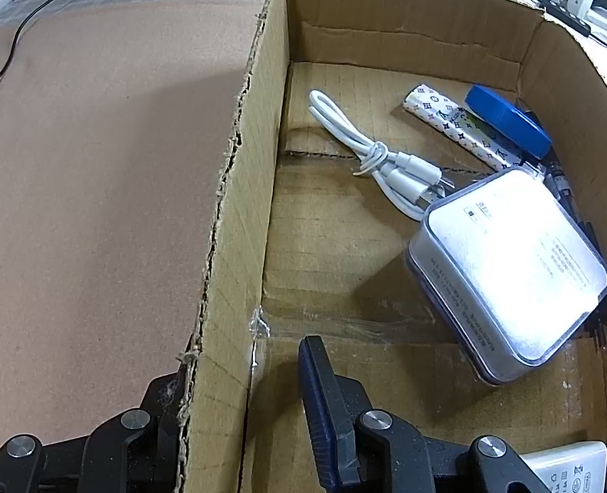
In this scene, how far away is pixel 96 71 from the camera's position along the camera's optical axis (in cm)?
21.8

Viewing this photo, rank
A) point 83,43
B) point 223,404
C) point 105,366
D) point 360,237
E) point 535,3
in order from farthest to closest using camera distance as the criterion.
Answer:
point 535,3 → point 83,43 → point 360,237 → point 105,366 → point 223,404

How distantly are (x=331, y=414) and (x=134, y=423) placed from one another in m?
0.045

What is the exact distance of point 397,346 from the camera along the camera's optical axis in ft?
0.444

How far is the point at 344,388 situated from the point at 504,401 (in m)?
0.075

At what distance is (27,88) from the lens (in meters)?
0.212

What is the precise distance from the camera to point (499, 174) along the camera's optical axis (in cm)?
14.6

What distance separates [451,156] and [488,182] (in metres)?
0.040

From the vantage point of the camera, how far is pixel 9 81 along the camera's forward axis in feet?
0.717

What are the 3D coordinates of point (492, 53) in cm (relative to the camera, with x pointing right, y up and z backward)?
(12.1, 11.8, -19.9)

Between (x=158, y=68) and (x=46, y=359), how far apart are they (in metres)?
0.186

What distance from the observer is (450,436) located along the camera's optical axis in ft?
0.388

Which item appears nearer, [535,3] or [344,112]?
[344,112]

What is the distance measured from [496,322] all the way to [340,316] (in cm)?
5.7

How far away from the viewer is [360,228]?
0.524ft

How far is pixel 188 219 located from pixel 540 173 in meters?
0.171

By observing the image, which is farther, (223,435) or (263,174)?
(263,174)

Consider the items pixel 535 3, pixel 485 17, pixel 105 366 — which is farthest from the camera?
pixel 535 3

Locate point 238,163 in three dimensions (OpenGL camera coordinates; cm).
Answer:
(-1.8, 2.3, -10.3)

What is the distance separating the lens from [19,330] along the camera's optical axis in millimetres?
133

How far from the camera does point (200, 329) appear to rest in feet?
0.249

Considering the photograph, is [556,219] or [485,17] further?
[485,17]

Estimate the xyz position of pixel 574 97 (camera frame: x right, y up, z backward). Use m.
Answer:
(0.151, 0.079, -0.162)
